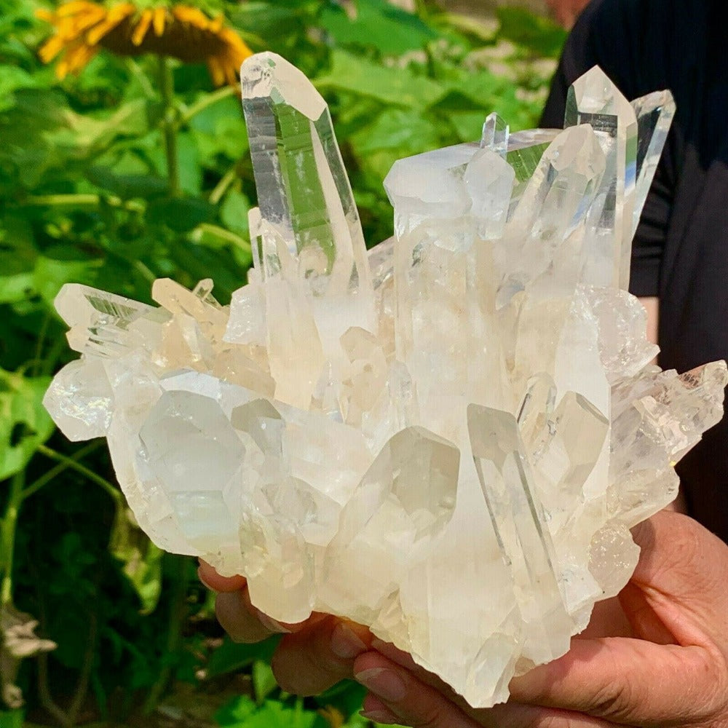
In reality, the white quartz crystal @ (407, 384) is 0.155 m wide.
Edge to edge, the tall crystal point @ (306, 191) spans 0.022 m.
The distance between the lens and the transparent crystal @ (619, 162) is 0.308 m.
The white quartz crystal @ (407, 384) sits 0.273 m from the camera.
